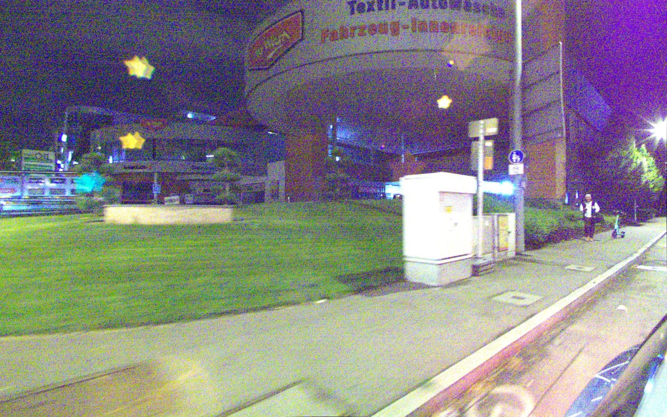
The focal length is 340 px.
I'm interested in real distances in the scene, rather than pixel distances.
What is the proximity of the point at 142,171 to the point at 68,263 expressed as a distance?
163 ft

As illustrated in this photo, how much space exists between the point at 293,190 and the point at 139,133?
916 inches

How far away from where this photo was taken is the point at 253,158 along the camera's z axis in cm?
5404

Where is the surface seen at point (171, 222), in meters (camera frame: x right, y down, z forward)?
(-3.49, 0.39, 7.65)

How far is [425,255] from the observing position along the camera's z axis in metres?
6.04

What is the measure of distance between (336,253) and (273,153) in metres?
50.8

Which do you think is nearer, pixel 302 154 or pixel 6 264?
pixel 6 264

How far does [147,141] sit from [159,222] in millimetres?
56510

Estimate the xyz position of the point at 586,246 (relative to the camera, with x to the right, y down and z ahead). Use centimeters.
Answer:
(869, 135, 1163)

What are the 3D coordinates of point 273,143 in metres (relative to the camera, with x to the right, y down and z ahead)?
(-9.07, -9.62, 56.43)

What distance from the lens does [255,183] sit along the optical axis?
58.1 m

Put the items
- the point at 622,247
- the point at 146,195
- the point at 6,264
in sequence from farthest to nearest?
the point at 146,195 > the point at 622,247 > the point at 6,264

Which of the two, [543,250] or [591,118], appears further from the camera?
[591,118]

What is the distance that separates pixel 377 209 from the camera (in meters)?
13.9

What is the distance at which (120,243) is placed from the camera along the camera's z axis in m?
6.07

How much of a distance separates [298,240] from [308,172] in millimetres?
40084

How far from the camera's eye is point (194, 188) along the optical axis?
66.7 metres

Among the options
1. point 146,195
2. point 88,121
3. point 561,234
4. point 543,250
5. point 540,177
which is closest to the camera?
point 543,250

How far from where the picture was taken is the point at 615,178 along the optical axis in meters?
30.4

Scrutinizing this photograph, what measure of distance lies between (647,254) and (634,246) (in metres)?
1.44

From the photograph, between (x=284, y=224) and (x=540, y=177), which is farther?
(x=540, y=177)

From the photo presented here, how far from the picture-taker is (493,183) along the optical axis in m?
65.8

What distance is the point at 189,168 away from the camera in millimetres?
49645
